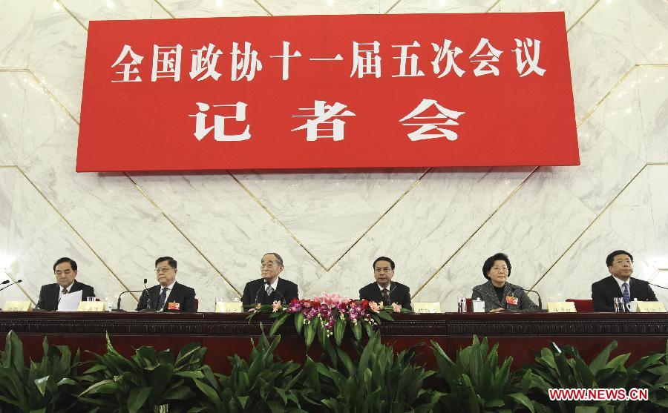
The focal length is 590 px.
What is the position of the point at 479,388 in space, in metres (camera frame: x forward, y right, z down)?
(2.36, 0.58, 0.73)

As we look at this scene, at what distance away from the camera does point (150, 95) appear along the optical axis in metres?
5.16

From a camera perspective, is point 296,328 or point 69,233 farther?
point 69,233

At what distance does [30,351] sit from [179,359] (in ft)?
2.47

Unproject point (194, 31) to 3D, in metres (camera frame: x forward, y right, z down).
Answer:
(5.32, -1.26, -1.58)

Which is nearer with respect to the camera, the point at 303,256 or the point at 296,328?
the point at 296,328

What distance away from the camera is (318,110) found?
5.08m

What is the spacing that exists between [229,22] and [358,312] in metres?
3.58

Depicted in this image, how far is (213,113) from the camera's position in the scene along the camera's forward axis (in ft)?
16.7

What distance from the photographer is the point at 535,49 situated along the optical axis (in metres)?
5.18

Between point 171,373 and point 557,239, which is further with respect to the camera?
point 557,239

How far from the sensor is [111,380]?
246 cm

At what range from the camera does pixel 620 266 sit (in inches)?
165

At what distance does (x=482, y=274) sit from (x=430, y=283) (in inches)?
17.0

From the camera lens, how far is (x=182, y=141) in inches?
199

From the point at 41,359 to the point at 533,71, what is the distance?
4317 millimetres

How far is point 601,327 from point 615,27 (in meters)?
3.70

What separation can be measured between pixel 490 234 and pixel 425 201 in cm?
61

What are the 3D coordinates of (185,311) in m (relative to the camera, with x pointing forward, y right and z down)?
(4.33, -1.08, 0.77)

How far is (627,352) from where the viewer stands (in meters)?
2.63

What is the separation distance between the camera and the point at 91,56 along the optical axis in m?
5.26
